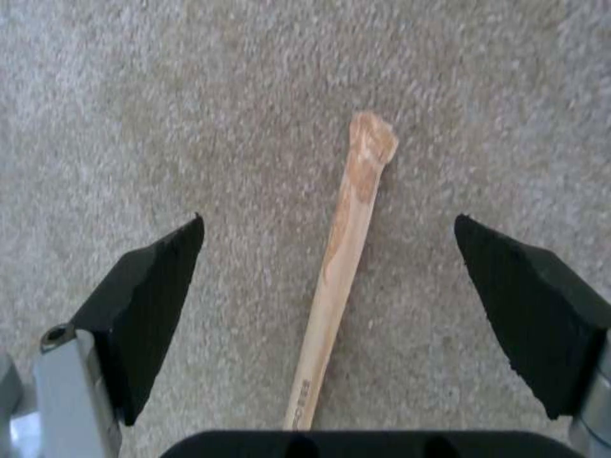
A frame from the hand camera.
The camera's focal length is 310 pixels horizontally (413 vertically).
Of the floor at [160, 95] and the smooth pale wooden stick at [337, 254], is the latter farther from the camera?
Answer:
Nope
